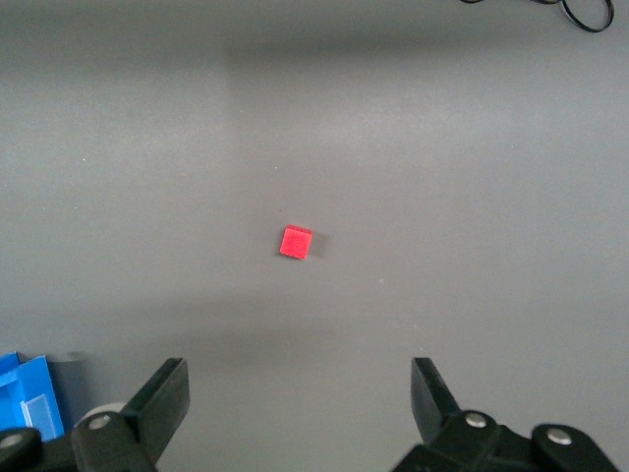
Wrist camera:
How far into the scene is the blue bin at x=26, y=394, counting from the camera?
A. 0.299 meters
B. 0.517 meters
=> B
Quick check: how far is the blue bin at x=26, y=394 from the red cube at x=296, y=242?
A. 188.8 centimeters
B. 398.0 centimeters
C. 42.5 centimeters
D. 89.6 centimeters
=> C
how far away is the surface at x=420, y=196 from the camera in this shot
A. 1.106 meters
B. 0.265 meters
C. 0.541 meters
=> C
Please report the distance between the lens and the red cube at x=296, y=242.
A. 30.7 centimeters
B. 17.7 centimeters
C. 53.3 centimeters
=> C
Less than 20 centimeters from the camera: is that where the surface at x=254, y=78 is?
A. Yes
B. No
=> B
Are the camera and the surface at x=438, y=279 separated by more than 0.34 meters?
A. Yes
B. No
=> A
